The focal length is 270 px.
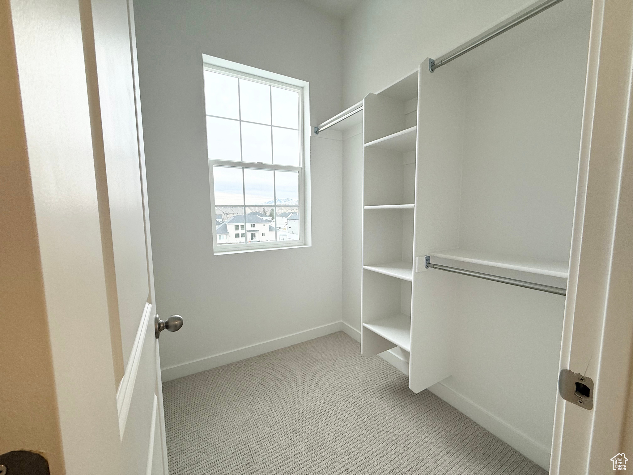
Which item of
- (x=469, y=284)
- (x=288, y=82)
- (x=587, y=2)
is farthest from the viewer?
(x=288, y=82)

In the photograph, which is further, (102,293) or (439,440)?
(439,440)

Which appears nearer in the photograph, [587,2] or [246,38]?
[587,2]

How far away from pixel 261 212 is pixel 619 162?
2306 mm

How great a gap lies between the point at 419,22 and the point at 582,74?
43.4 inches

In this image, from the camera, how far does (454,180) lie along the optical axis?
5.40 feet

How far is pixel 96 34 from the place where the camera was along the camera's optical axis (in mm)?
361

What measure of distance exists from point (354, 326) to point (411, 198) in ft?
4.67

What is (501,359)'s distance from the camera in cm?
156

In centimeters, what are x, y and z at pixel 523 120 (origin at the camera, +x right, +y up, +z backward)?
(106, 60, -139)

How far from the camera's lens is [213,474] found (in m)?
1.38

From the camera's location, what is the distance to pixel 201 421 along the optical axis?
66.9 inches

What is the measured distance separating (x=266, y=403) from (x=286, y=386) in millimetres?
207

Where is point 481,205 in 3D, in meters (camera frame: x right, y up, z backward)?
(0.97, 0.19, -1.59)

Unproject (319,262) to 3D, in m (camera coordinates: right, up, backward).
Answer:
(0.03, -0.25, -2.72)

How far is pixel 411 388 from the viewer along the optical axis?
1.62 meters

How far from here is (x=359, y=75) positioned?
8.06 feet

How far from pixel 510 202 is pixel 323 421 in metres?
1.69

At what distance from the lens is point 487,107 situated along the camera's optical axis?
1.53 metres

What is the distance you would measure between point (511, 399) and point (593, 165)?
158 centimetres

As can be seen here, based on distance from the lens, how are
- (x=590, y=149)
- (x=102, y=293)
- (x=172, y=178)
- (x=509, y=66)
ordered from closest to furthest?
(x=102, y=293), (x=590, y=149), (x=509, y=66), (x=172, y=178)

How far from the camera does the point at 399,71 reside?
2.05m

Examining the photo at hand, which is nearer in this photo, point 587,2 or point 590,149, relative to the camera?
point 590,149
